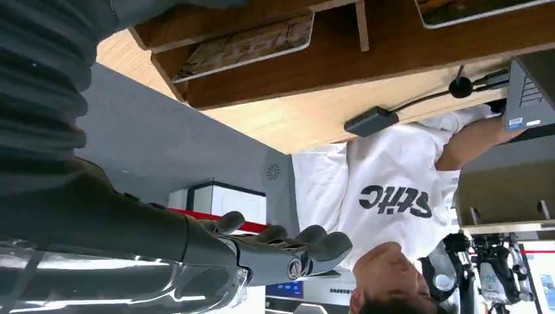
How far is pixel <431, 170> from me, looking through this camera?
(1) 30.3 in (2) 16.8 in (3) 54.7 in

1

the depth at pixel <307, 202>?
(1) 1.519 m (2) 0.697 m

2

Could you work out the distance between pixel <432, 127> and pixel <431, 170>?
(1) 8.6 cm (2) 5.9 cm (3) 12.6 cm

3

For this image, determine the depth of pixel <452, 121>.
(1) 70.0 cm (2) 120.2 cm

1

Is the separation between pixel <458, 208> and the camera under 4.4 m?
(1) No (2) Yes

2

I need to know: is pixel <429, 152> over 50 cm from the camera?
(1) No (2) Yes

2

